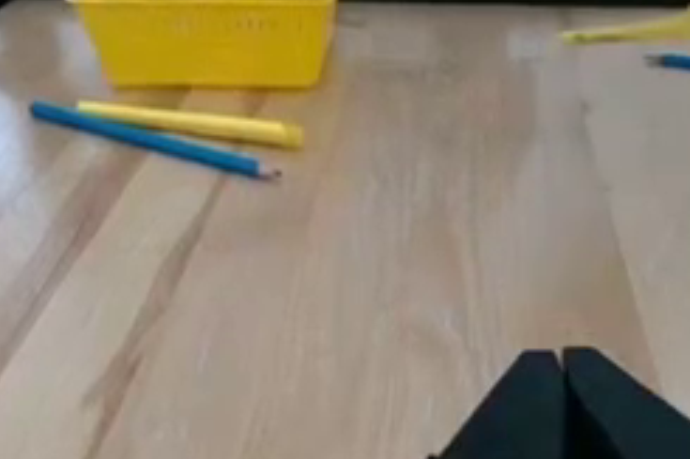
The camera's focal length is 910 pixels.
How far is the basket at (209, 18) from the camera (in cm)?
51.9
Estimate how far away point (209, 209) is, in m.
0.423
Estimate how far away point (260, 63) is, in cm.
53.8
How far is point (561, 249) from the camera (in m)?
0.401
